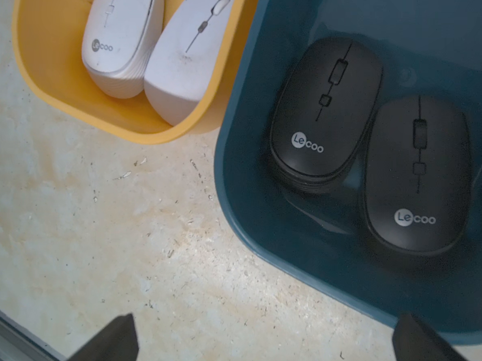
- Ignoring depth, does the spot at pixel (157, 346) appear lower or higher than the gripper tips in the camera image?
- lower
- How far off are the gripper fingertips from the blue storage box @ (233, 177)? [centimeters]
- 7.3 centimeters
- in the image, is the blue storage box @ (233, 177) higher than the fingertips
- yes
